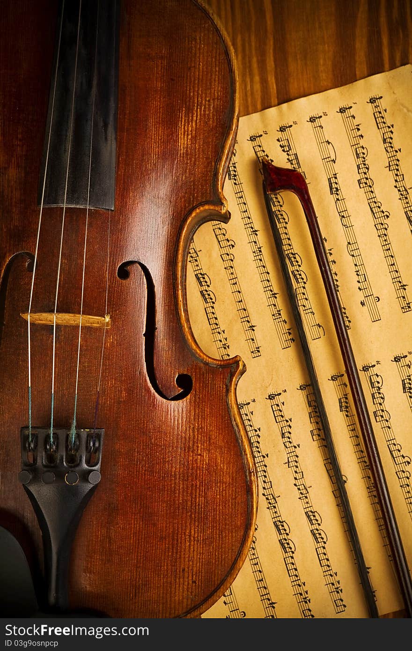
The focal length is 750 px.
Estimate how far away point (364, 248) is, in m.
0.497
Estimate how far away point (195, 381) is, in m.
0.385
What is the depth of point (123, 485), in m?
0.374
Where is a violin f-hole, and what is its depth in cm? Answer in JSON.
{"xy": [151, 332], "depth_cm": 39.0}
